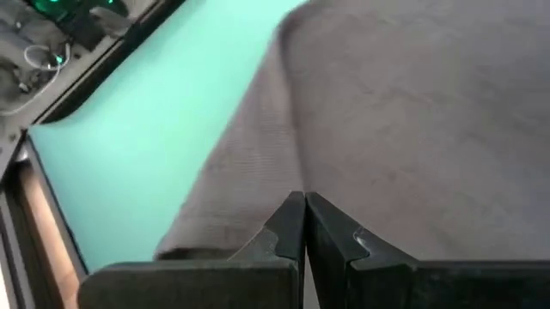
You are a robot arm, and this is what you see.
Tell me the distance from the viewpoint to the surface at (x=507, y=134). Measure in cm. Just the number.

14.7

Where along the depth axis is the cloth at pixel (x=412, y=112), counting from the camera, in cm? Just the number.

17.0

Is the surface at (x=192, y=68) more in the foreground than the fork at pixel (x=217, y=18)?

Can't see any fork

